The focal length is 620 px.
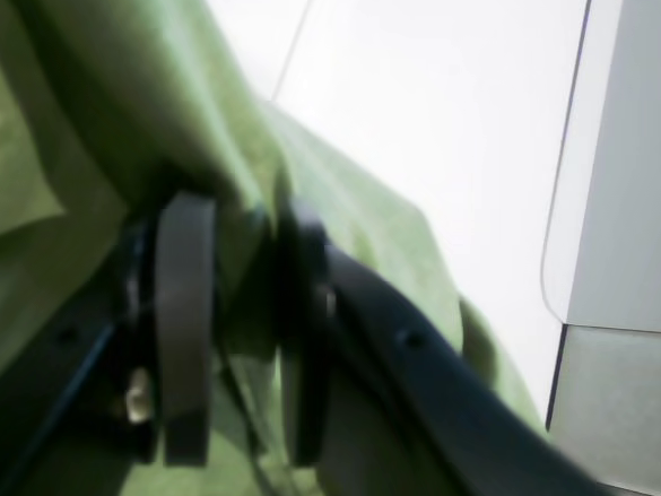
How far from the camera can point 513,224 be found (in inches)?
15.27

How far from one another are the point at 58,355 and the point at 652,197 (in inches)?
18.26

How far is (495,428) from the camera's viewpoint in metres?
0.068

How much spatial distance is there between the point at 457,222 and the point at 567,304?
171 mm

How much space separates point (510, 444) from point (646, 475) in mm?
385

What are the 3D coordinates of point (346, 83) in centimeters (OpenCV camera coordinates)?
(0.5, -6.4, 24.9)

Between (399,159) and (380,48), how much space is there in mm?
47

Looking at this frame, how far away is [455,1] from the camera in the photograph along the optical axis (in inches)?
12.73

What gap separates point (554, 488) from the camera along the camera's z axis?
2.38 inches

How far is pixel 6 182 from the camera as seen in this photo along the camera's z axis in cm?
11.2

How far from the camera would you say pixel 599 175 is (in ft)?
1.589

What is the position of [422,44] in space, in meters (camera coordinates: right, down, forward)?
(0.039, -0.091, 0.297)

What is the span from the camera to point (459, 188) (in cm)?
33.1

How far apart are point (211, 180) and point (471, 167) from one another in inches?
9.97

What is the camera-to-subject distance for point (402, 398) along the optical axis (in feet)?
0.236

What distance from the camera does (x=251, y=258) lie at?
10.8 cm

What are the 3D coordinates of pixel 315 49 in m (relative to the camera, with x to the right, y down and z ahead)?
(-0.007, -0.072, 0.233)
